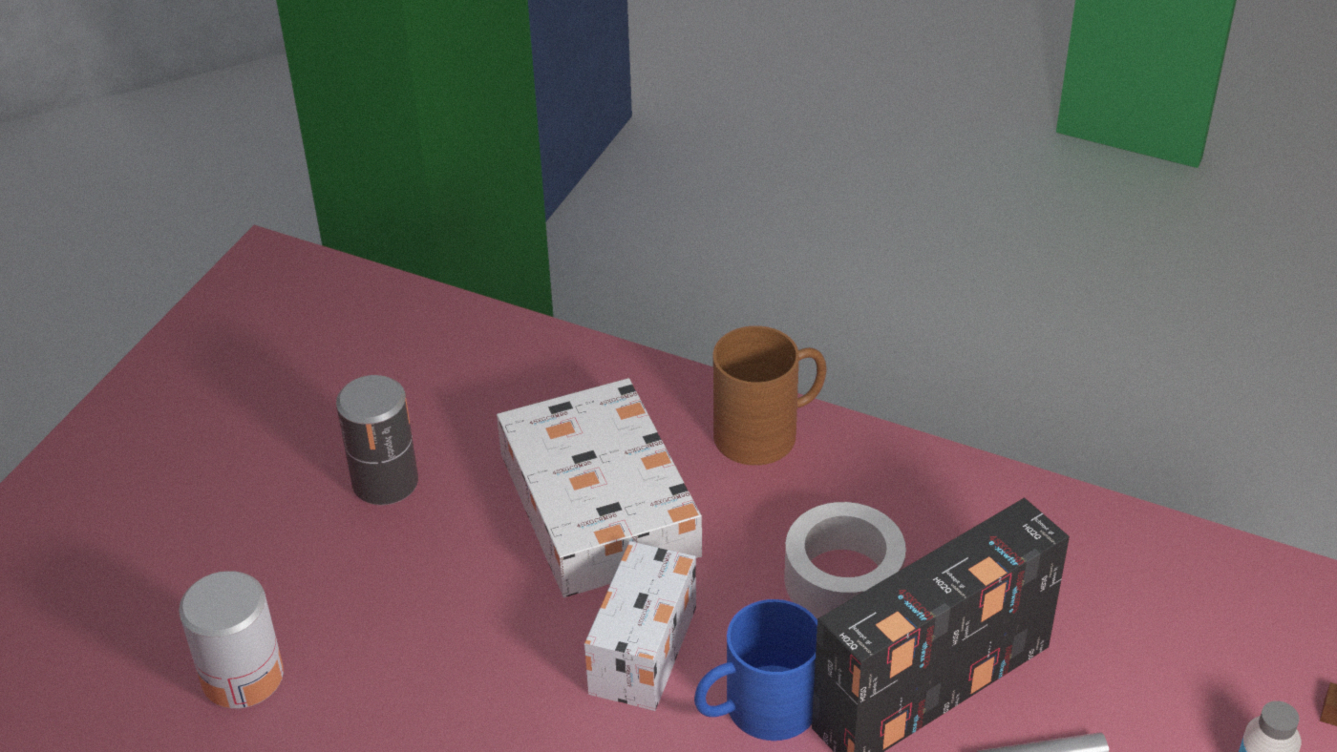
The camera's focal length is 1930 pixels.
1. Work out how much farther the point at x=1098, y=243 lies from the camera than the point at x=660, y=589 does.
A. 0.73m
B. 0.46m
C. 1.13m
D. 1.77m
D
2. Depth-wise, which is further back, the point at x=349, y=240 or the point at x=979, y=676?
A. the point at x=979, y=676
B. the point at x=349, y=240
B
3. Which is farther out, the point at x=60, y=487 or the point at x=222, y=643?
A. the point at x=222, y=643
B. the point at x=60, y=487
B
4. In this picture, how far from the camera is the point at x=1038, y=745?
A. 1.65m
B. 0.48m
C. 0.73m
D. 1.10m
A
5. Give the 3D distance separating the box seen at x=596, y=483 and the can seen at x=231, y=639.
A. 1.25m
B. 0.69m
C. 0.38m
D. 2.28m
C
6. What is the direct line distance between the point at x=1038, y=745 and the point at x=660, y=589?
A. 0.59m
B. 0.99m
C. 0.35m
C
